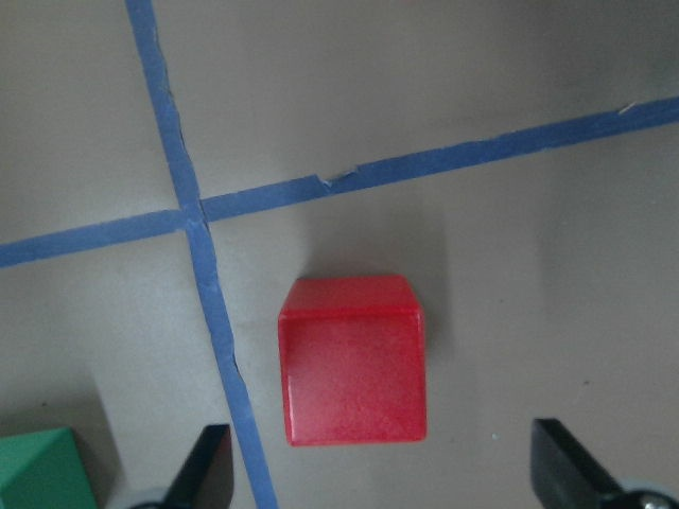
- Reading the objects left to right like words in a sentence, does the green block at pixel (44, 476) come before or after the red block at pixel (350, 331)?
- before
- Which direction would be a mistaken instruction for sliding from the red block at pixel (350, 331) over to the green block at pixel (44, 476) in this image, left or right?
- right
